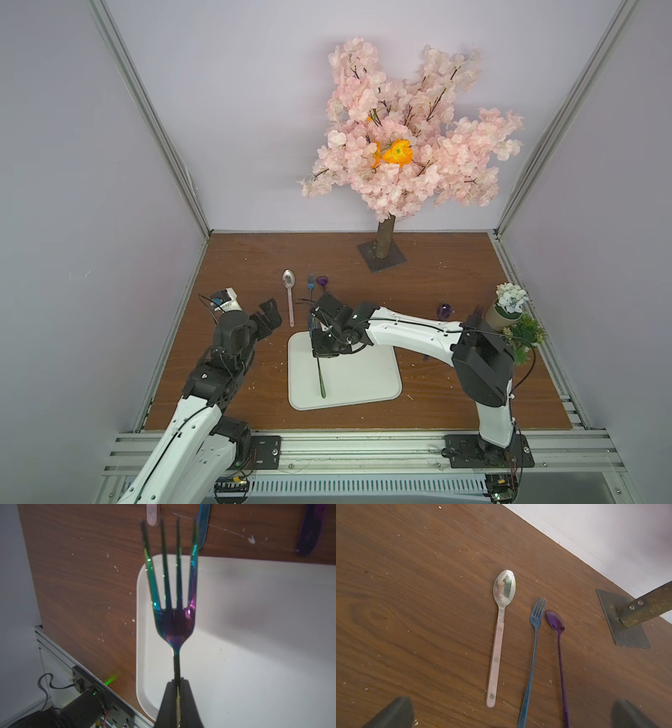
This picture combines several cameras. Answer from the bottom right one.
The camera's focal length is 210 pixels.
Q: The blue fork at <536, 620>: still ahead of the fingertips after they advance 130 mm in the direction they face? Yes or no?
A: Yes.
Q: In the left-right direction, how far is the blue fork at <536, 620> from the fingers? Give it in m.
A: 0.053 m to the right, roughly.
